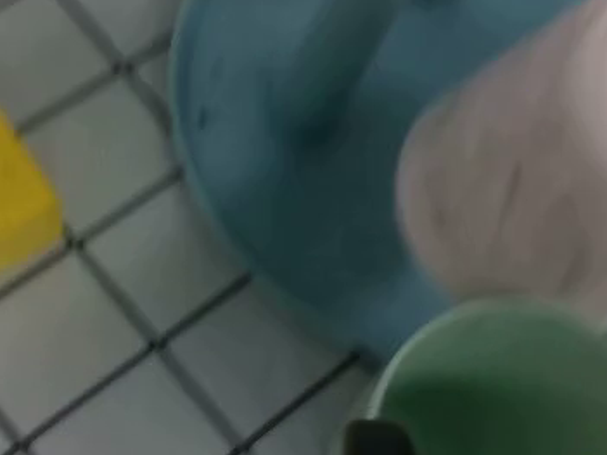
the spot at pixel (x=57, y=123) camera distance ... 36.3 centimetres
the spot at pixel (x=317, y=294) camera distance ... 35.7 centimetres
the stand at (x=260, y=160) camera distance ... 37.1 centimetres
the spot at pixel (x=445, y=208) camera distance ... 27.7 centimetres
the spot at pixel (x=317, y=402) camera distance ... 34.8 centimetres
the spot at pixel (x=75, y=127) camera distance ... 36.4 centimetres
